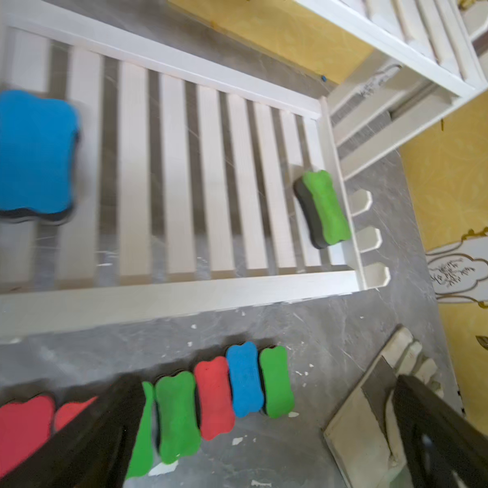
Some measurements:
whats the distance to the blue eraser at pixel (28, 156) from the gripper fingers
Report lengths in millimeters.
Looks like 168 millimeters.
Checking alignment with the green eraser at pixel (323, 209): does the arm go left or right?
Looks like right.
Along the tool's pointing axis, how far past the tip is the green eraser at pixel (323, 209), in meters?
Around 0.176 meters to go.
